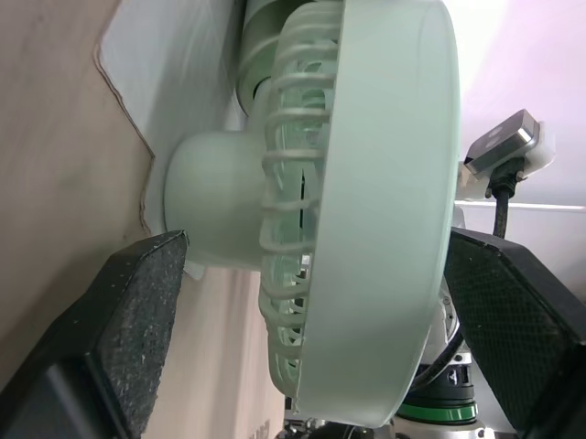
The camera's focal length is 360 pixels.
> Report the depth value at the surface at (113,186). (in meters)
approx. 0.096 meters
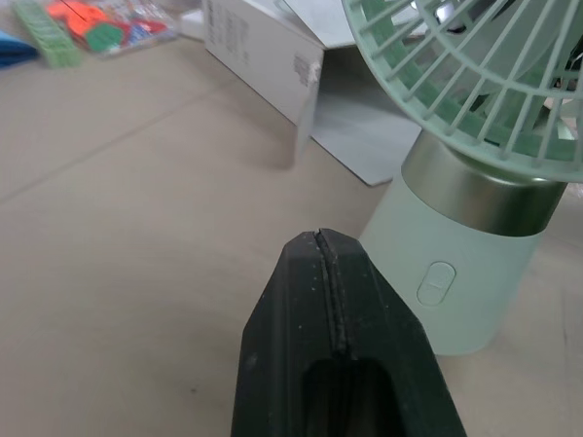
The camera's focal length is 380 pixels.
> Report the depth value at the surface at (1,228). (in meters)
approx. 0.231 meters
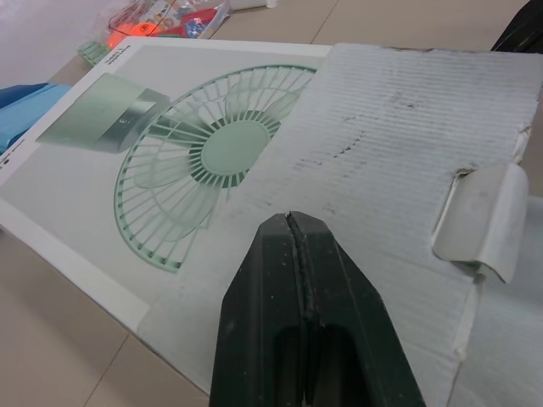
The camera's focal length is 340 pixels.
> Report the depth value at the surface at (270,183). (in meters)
approx. 0.115 meters
